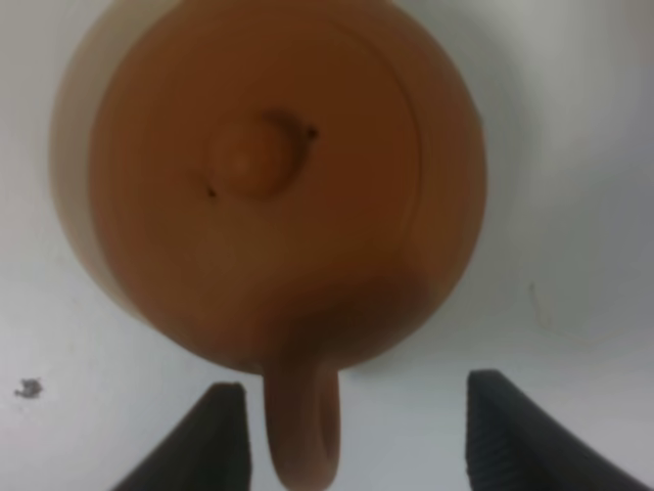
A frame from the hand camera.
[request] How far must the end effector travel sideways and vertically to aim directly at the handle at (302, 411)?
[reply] Left: 8 mm, then down: 9 mm.
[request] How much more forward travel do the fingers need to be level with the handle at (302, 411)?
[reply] 9 mm.
